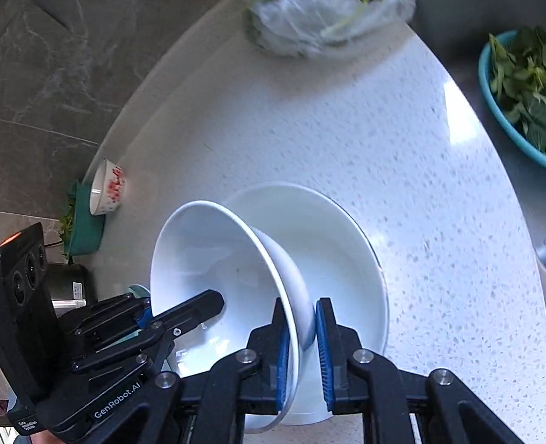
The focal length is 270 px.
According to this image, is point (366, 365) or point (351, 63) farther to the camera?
point (351, 63)

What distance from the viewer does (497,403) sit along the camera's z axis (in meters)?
0.098

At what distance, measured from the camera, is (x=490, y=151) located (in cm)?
13.5

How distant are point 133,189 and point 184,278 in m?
0.383

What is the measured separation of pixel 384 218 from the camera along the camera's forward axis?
0.586 ft

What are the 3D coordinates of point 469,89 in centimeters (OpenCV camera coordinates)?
(31.2, -22.8, 30.3)

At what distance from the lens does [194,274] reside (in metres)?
0.162

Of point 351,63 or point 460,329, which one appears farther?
point 351,63

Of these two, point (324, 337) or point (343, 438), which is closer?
point (324, 337)

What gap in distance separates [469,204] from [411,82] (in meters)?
0.113

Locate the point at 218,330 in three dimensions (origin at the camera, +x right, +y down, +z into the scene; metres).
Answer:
(-0.037, 0.070, 0.161)

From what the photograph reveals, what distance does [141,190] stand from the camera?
1.416 feet

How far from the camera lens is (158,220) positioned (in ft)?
1.225

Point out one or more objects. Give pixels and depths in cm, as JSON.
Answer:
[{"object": "small red-patterned bowl", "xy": [107, 192], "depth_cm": 43.5}]

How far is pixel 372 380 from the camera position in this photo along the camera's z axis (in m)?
0.060

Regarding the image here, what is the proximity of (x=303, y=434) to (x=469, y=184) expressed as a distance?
25.3cm

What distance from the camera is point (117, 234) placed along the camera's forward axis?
49.0cm

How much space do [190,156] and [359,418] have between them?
356 mm
